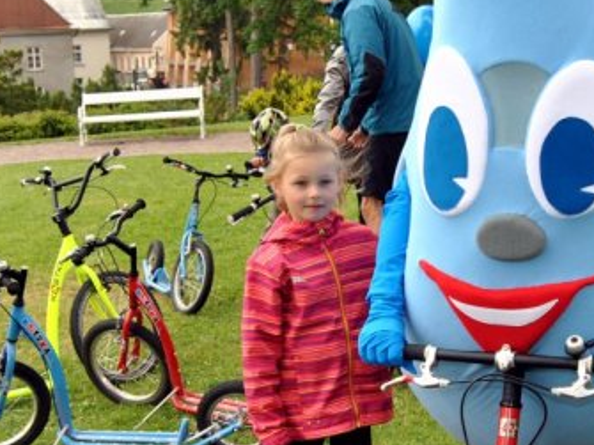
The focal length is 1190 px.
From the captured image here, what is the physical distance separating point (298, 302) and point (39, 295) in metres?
6.42

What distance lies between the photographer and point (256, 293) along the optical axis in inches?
156

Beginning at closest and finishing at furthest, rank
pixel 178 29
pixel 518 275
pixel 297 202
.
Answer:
pixel 518 275
pixel 297 202
pixel 178 29

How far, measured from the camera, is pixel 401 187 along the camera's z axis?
12.4 ft

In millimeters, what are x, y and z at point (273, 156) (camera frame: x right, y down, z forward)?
(-78, -220, 4012)

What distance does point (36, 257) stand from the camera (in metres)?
11.2

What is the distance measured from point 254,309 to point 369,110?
314 centimetres

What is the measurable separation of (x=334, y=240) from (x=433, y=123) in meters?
0.72

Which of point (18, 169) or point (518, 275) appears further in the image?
point (18, 169)

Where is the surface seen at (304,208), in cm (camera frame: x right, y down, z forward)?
(2, -5, 394)

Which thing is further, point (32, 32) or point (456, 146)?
point (32, 32)

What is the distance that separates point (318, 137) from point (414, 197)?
47 cm

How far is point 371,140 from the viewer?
23.1 feet

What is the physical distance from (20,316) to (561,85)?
342cm

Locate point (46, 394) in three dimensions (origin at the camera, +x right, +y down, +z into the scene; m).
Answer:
(-1.30, 0.89, 6.12)

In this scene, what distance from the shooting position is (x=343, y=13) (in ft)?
22.5

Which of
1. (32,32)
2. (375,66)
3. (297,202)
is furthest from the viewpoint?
(32,32)

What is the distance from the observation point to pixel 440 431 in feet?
20.9

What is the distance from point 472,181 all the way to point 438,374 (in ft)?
1.98

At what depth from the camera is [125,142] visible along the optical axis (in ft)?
72.5

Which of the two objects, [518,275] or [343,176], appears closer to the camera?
[518,275]

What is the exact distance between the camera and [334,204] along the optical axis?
4.04 metres

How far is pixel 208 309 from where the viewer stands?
9.14m
